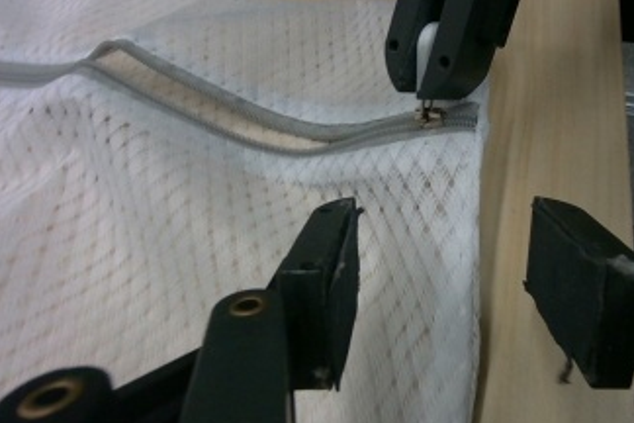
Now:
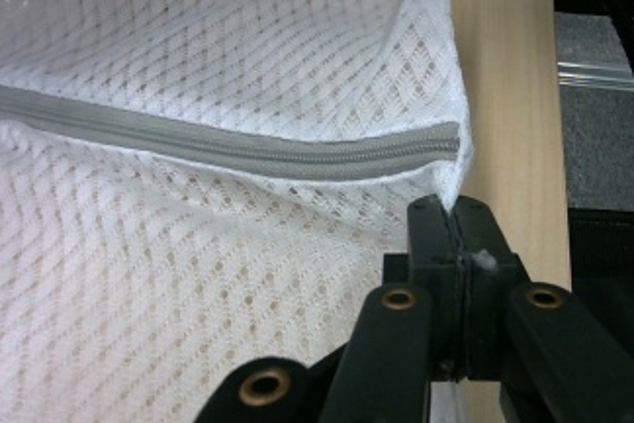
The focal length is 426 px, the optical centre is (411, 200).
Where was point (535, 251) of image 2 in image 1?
hidden
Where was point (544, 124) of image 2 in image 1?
[610, 128]
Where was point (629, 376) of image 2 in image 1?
on the gripper
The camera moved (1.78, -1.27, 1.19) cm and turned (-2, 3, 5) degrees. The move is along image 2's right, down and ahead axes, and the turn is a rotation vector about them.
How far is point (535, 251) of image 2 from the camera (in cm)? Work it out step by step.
In image 1: hidden, so can't triangulate
Depth by eye ≈ 13.6 cm
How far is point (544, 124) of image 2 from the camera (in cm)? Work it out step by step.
In image 1: (610, 128)
Lens distortion: small
Corrected for the turn = (610, 128) rotated by (2, -3, -5) degrees = (577, 99)
Disparity in x = 577 − 544 = 33 px
Pixels from centre = 577 − 411 = 166 px
Depth = (focal length × move right − pixels from centre × move ahead) / disparity = (426 × 1.78 − 166 × 1.19) / 33 = (758.28 − 197.54) / 33 = 560.74 / 33 = 17.0 cm
